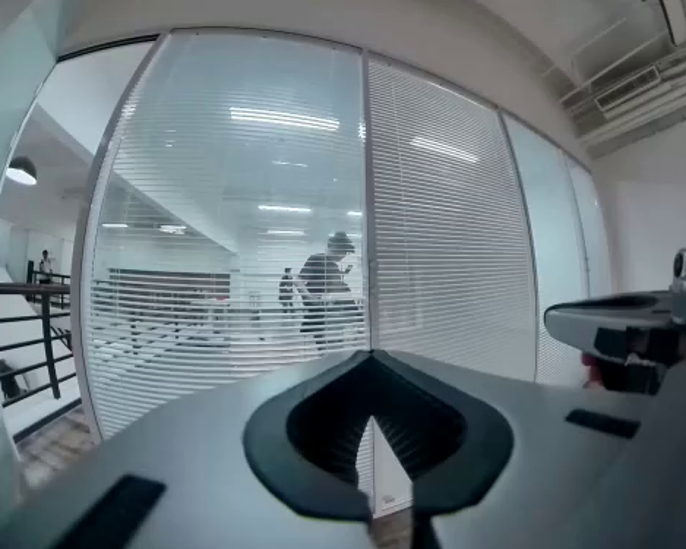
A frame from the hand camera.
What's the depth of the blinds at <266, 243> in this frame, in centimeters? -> 69.8cm or so.
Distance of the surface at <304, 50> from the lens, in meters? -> Somewhere near 0.723m.
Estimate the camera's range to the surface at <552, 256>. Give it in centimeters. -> The surface at <552, 256> sits about 101.6cm away.
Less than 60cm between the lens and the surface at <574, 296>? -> nope
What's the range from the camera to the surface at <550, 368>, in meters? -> Maybe 1.014m.
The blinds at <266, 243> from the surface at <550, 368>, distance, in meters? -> ~1.737m
